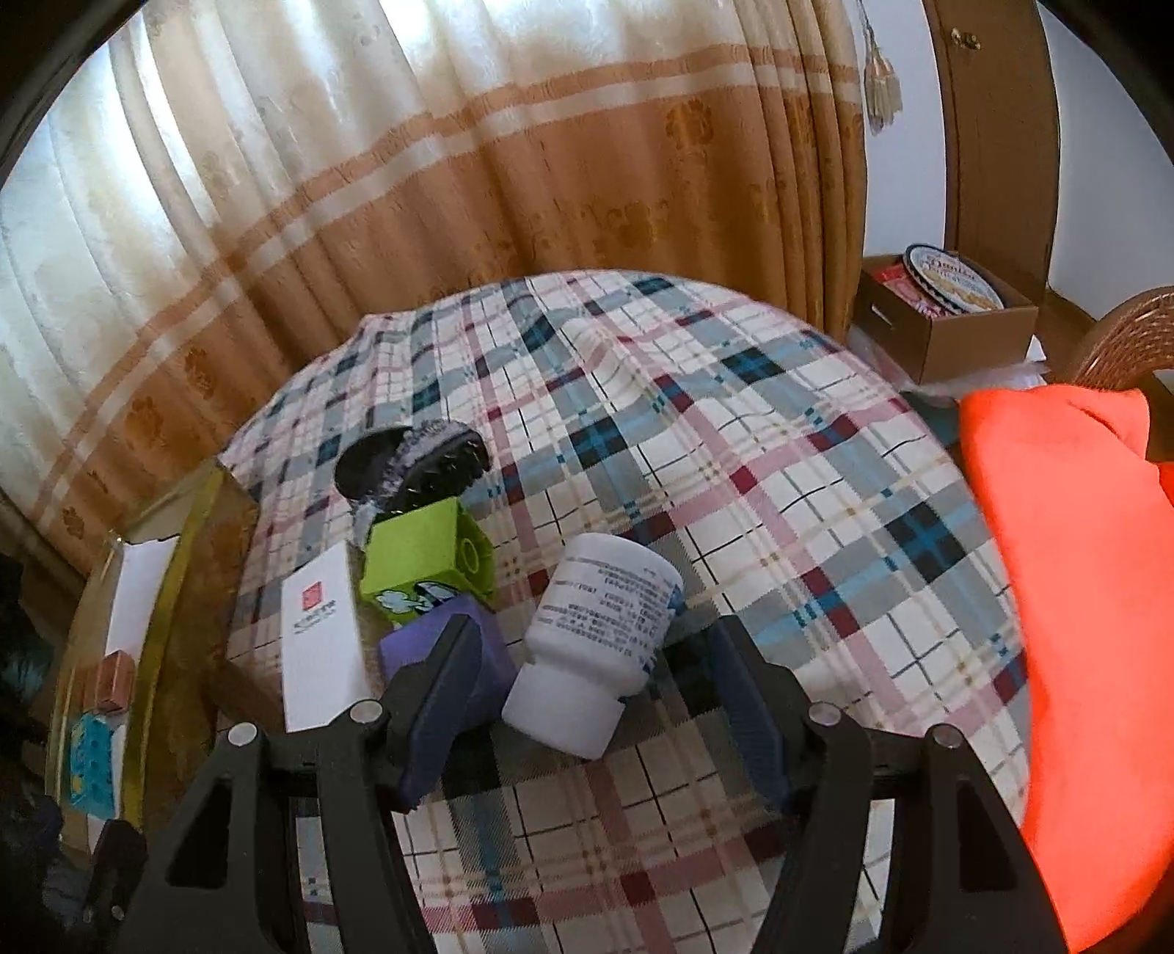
the white bottle at <599, 639> width estimate: 3.3 centimeters.
the cardboard box at <947, 325>-the white bottle at <599, 639> closer to camera: The white bottle.
depth at the green block at <430, 562>: 13.8 centimeters.
the dark brush at <415, 470> or the purple block at <491, 671> nearer camera: The purple block.
